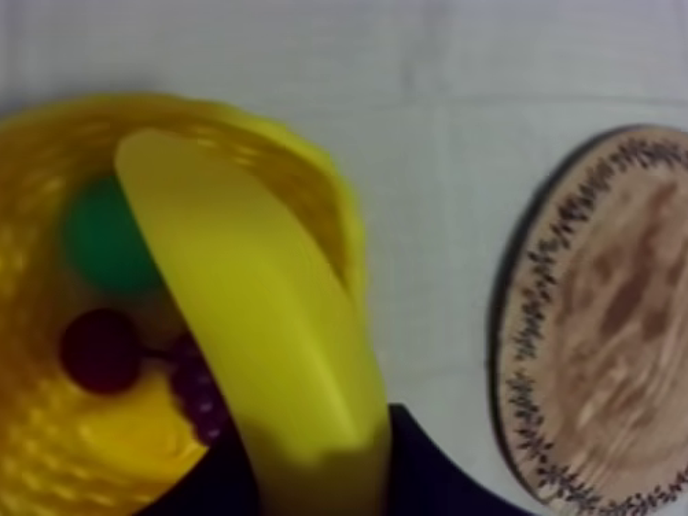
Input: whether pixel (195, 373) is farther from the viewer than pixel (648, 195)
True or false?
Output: False.
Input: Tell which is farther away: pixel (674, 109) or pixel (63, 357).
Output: Pixel (674, 109).
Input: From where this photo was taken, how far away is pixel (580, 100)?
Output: Approx. 33.0 centimetres.
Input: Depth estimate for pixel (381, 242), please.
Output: Approx. 31.6 centimetres.
